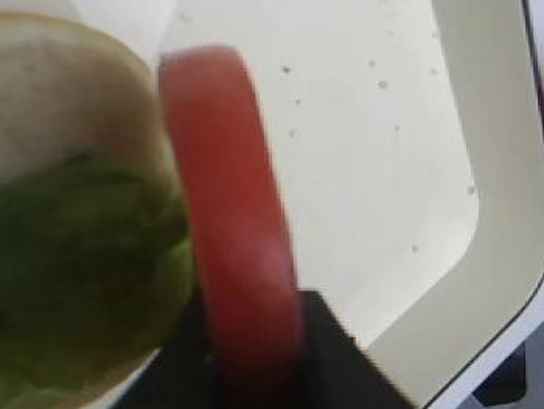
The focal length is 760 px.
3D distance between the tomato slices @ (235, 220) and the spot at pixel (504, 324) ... 0.181 m
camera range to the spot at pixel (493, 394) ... 0.506 m
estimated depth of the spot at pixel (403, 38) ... 0.210 m
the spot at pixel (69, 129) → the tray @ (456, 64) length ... 0.123 m
